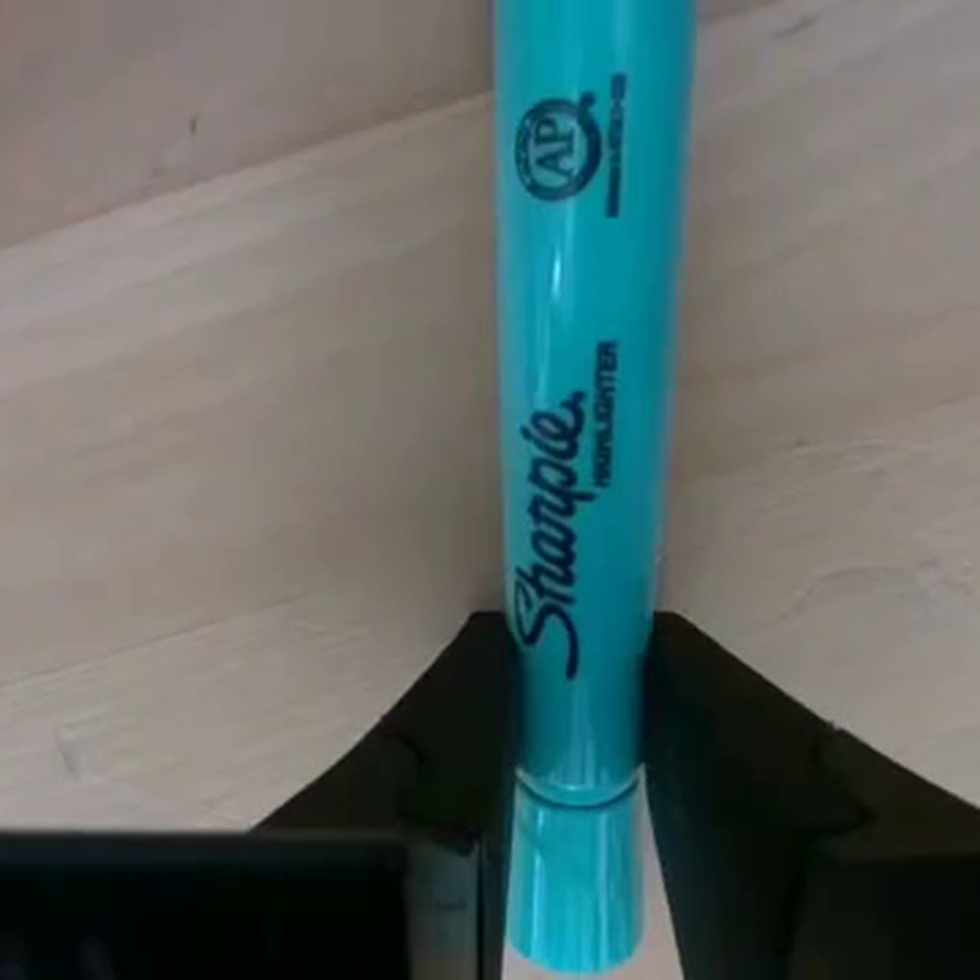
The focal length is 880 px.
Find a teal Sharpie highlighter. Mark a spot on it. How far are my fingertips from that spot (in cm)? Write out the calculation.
Where the fingertips would meet: at (547, 653), depth ≈ 11.0 cm
Teal Sharpie highlighter: at (594, 55), depth ≈ 7.2 cm
Forward = object depth − fingertip depth = 7.2 − 11.0 = -3.8 cm
Right of the fingertips ≈ 0.1 cm
Down from the fingertips ≈ -5.6 cm
Total distance = √(forward² + right² + down²) = √((-3.8)² + 0.1² + (-5.6)²) = 6.8 cm
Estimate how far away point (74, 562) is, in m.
0.097
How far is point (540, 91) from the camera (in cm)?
7.4
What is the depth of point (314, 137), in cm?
8.5
